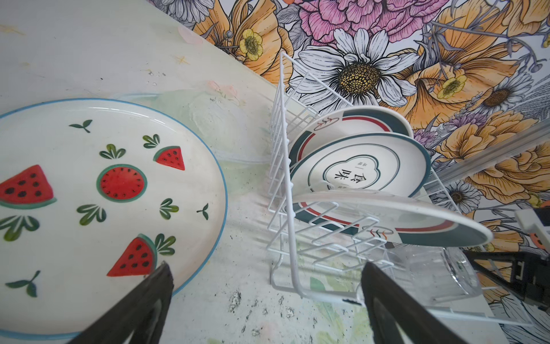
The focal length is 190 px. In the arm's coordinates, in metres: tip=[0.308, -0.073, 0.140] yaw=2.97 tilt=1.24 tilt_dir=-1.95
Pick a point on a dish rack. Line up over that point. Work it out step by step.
Dish rack: pixel (323, 253)
Where the gripper would land: (192, 311)
Gap right in the image ≈ 0.182 m
Gap up in the image ≈ 0.075 m
Image right, in the arm's axes = (cos(yaw), sin(yaw)) = (cos(2.97), sin(2.97)) = (-0.985, 0.171)
Image up, in the arm's axes = (-sin(yaw), cos(yaw)) = (-0.171, -0.985)
Move = gap right × image right + gap up × image up = 0.182 × (-0.985, 0.171) + 0.075 × (-0.171, -0.985) = (-0.192, -0.043) m
Goal = tip + move = (0.308, -0.073) + (-0.192, -0.043) = (0.116, -0.116) m
Distance to move = √((-0.192)² + (-0.043)²) = 0.197 m
Lined up already (within 0.02 m)? 0.197 ≥ 0.02, so no
